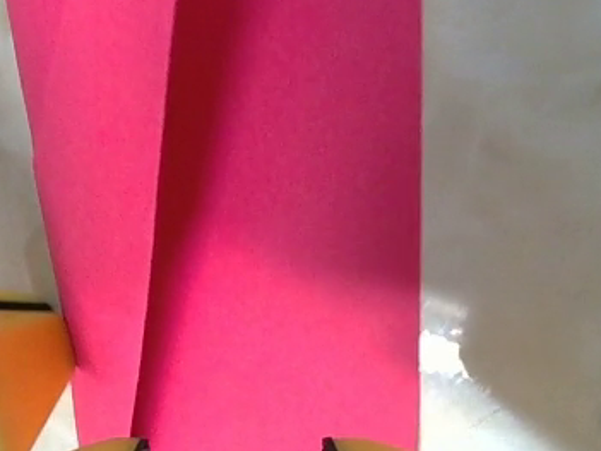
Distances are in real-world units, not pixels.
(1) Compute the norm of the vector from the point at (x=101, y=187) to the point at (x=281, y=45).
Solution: approx. 5.6cm
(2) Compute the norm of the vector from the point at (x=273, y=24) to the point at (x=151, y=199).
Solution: approx. 4.5cm
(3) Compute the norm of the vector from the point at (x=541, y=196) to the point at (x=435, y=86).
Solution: approx. 2.0cm
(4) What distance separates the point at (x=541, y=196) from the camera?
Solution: approx. 9.0cm
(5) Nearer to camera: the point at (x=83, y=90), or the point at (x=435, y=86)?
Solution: the point at (x=435, y=86)
